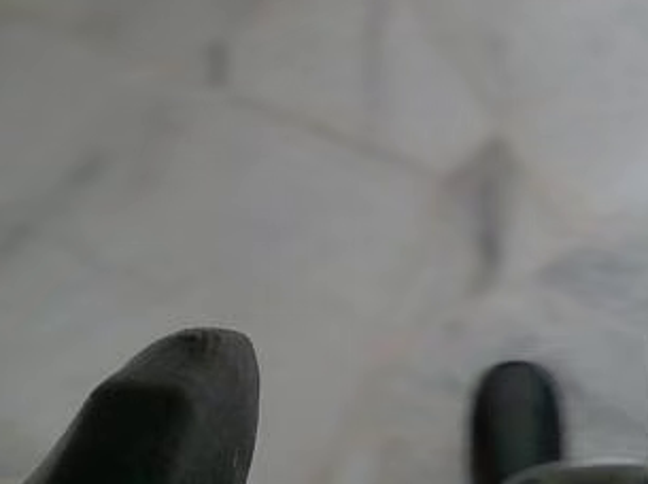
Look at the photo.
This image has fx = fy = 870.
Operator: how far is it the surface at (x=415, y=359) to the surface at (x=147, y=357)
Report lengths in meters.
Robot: 0.566
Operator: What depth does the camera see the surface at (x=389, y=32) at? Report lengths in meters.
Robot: 0.694
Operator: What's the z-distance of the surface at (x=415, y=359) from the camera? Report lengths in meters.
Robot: 0.640
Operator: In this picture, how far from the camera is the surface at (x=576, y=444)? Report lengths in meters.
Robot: 0.611
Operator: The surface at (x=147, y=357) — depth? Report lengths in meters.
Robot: 0.086
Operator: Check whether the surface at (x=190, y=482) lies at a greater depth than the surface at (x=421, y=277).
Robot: no
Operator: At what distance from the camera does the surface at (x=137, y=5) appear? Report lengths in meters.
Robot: 0.805
